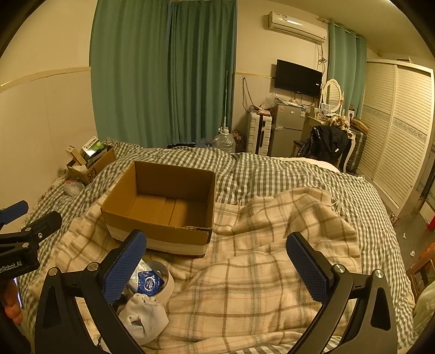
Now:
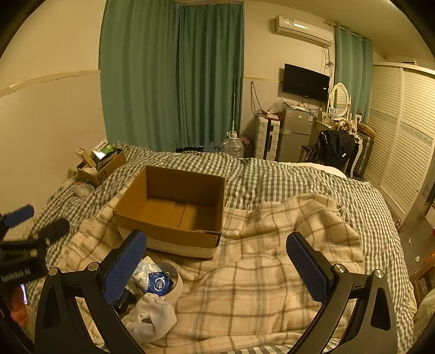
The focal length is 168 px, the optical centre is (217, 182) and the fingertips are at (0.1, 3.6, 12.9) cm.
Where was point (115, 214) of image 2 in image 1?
[103, 212]
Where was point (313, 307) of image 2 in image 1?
[310, 304]
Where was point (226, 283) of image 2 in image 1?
[219, 281]
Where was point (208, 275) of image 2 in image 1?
[199, 273]
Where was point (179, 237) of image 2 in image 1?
[169, 234]
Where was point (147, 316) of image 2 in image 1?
[136, 318]
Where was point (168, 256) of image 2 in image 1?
[158, 254]
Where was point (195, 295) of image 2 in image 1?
[186, 295]
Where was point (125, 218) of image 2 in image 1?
[113, 216]
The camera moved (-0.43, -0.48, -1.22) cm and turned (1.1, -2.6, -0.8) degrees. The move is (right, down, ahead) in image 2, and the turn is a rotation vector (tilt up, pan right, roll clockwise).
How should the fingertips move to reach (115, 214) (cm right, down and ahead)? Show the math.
Match in image 1: (103, 212)
Lens distortion: too large to triangulate
Depth ≈ 27.7 cm
Right of the camera ≈ -19.5 cm
Down from the camera ≈ 6.2 cm
From the fingertips = (right, down, depth) - fingertips = (-19.5, 6.2, 27.7) - (0.1, 3.6, 12.9) = (-19.6, 2.6, 14.8) cm
Between the fingers? no
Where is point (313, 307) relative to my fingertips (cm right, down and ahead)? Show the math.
Match in image 1: (310, 304)
Lens distortion: too large to triangulate
Depth ≈ 19.4 cm
Right of the camera ≈ 16.6 cm
Down from the camera ≈ 21.4 cm
From the fingertips = (right, down, depth) - fingertips = (16.6, 21.4, 19.4) - (0.1, 3.6, 12.9) = (16.5, 17.8, 6.5) cm
Between the fingers? no
